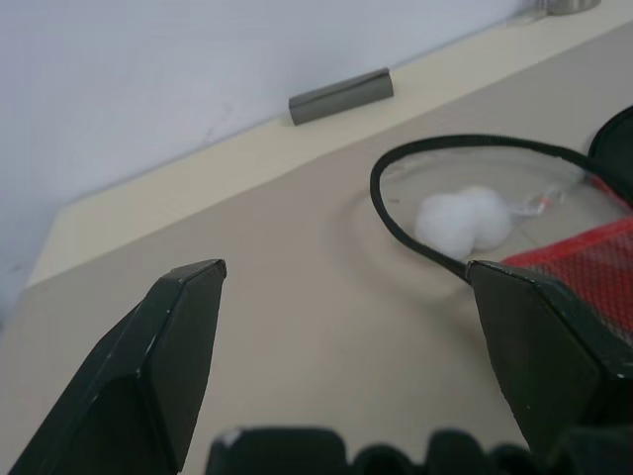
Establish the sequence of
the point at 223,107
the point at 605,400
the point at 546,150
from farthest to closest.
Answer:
the point at 223,107
the point at 546,150
the point at 605,400

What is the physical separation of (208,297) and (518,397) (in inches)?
2.72

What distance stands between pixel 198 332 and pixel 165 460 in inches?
0.92

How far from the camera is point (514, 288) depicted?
0.080 meters

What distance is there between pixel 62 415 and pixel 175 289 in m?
0.027

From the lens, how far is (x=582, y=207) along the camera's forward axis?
10.17 inches

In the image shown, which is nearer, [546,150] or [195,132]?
[546,150]

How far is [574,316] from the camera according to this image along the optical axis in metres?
0.066

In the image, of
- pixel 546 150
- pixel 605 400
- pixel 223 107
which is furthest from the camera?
pixel 223 107

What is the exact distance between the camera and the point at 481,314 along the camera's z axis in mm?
96

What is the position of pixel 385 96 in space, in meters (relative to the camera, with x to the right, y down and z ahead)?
(0.104, -0.208, 0.543)

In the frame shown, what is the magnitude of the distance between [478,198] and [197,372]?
235 millimetres

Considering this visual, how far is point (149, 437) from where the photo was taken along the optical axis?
64 mm

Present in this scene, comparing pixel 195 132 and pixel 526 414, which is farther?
pixel 195 132

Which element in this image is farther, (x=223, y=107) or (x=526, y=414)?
(x=223, y=107)

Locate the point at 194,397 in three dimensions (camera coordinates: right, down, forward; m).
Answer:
(-0.023, 0.030, 0.076)

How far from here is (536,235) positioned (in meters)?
0.250

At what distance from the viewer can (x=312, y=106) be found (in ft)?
1.825

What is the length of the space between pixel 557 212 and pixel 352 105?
35.7cm

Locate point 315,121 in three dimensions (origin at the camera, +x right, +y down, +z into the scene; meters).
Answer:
(0.005, -0.180, 0.566)

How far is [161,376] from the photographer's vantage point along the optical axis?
6.3 centimetres

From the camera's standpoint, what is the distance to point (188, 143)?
2.064ft
